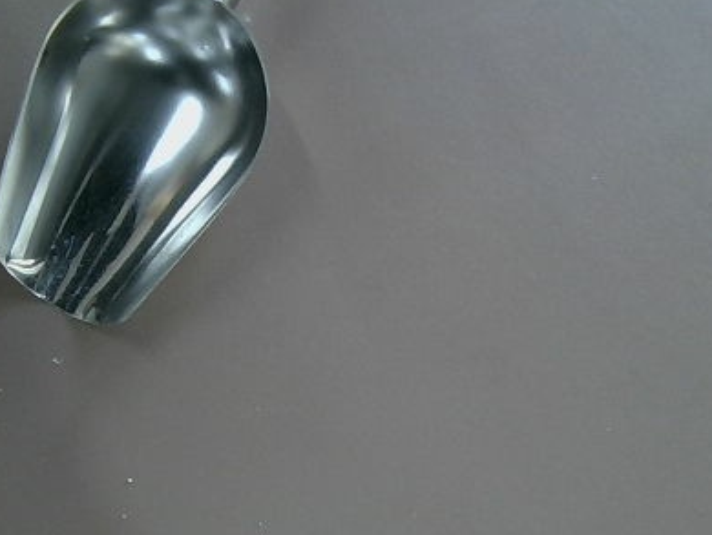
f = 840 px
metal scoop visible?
Yes.
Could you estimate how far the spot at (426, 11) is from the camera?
Approximately 396 mm.
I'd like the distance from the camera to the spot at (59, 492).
Approximately 368 mm.
